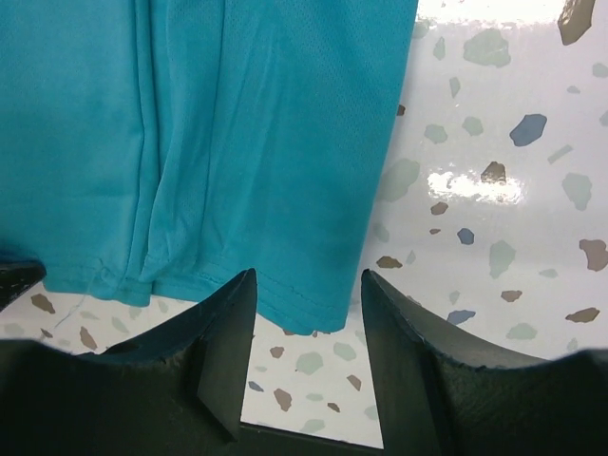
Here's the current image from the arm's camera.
Quick one: depth of the point at 12,311?
(1) 15 cm
(2) 28 cm
(2) 28 cm
How far is the point at 375,189 from me, looking through this camera?
(1) 13 cm
(2) 18 cm
(3) 9 cm
(2) 18 cm
How do the point at 319,263 and the point at 337,390 compare, which is closer to the camera?
(1) the point at 337,390
(2) the point at 319,263
(2) the point at 319,263
10 cm: is the point at 384,28 farther than that from the camera?
(1) Yes
(2) No
(1) Yes
What's the distance to the point at 205,121 from the camera position?
(1) 18 cm
(2) 5 cm
(3) 10 cm
(1) 18 cm
What's the distance from my viewpoint to the point at 199,336?
(1) 8 cm
(2) 16 cm
(3) 33 cm
(1) 8 cm
how far between the point at 319,263 and the point at 375,189
(1) 4 cm
(2) 5 cm
(2) 5 cm
What distance is there between the point at 337,390 and the point at 199,336?
(1) 19 cm
(2) 27 cm
(1) 19 cm
